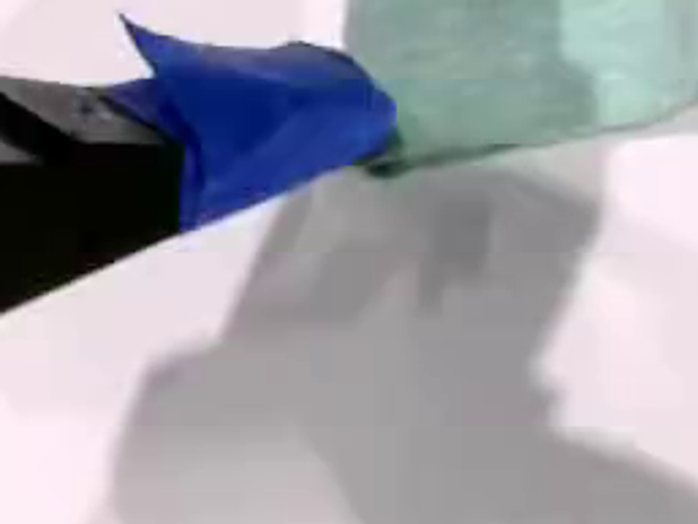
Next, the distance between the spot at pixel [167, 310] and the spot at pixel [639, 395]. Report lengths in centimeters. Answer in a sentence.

As the crow flies, the spot at pixel [167, 310] to the spot at pixel [639, 395] is 6.0 cm.

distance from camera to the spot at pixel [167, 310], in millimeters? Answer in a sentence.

The camera sees the spot at pixel [167, 310] at a depth of 128 mm.

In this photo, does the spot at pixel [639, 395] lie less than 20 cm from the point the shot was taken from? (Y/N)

Y.

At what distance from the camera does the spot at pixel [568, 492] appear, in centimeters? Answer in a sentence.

The spot at pixel [568, 492] sits 9.5 cm from the camera.

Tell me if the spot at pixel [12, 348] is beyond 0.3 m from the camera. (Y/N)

N.

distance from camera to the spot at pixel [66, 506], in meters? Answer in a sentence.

The spot at pixel [66, 506] has a depth from the camera of 0.138 m.

